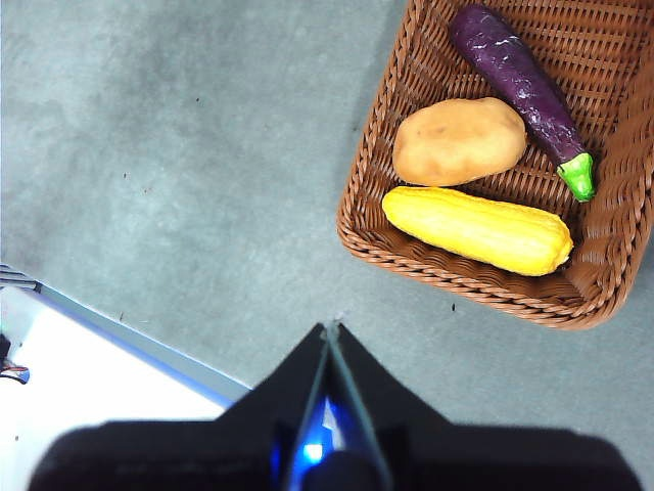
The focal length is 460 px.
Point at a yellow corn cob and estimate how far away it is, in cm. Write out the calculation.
Pixel: (521, 239)
Endpoints: (384, 197), (568, 253)
Size in pixels = sqrt((568 - 384)**2 + (253 - 197)**2) = 192 px
Actual size ~ 13.1 cm
Depth = focal length * actual size / size in pixels = 460 * 13.1 / 192 = 31.4 cm
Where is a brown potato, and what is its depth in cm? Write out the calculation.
Pixel: (455, 142)
Endpoints: (394, 158), (522, 122)
Size in pixels = sqrt((522 - 394)**2 + (158 - 122)**2) = 133 px
Actual size ~ 8.9 cm
Depth = focal length * actual size / size in pixels = 460 * 8.9 / 133 = 30.8 cm
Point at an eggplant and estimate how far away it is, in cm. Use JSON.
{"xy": [484, 40], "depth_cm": 33.0}
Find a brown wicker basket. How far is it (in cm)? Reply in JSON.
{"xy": [594, 45], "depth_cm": 34.5}
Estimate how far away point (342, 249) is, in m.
0.407
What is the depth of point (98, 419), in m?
0.471
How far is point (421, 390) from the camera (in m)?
0.365
